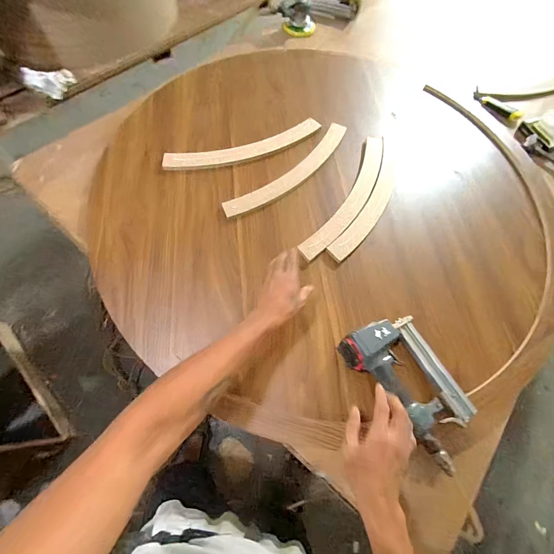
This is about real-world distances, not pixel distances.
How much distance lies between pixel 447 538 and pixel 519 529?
4.030 feet

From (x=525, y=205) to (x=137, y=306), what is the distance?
1.016 metres

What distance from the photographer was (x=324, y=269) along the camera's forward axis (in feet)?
2.213

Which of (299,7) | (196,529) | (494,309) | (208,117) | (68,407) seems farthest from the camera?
(68,407)

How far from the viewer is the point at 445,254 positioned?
73.5cm

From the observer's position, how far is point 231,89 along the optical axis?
3.006ft

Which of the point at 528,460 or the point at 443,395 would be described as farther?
the point at 528,460

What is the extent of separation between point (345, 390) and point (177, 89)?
95.2 centimetres

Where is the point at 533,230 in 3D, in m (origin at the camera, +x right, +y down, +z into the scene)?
(0.666, -0.121, 0.769)

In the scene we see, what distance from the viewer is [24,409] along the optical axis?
1.317 metres

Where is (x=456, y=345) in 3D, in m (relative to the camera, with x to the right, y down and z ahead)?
(0.388, 0.148, 0.640)

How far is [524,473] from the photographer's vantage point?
1556 millimetres

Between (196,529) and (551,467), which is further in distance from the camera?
(551,467)

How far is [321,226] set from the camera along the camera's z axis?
2.395ft

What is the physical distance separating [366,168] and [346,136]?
131mm

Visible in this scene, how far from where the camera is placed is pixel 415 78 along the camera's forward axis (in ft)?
3.440

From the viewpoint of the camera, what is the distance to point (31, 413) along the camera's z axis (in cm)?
132.1

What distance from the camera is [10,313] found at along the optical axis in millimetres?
1508

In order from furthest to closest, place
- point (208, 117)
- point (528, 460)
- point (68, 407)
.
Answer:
point (528, 460) > point (68, 407) > point (208, 117)

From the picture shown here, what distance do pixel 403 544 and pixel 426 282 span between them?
0.509 m

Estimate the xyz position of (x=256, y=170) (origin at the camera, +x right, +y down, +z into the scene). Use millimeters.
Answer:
(-55, -285, 792)

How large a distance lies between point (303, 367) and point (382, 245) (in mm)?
351

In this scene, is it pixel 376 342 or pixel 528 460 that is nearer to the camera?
pixel 376 342
